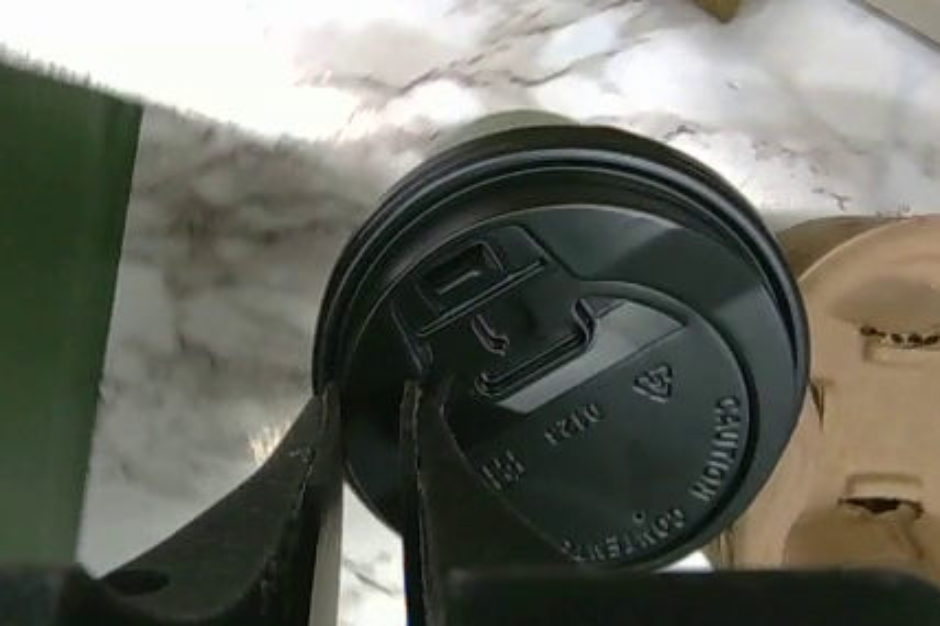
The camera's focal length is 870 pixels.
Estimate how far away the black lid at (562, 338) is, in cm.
15.2
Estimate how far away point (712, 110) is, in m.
0.257
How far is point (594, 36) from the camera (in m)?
0.256
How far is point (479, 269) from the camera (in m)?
0.145
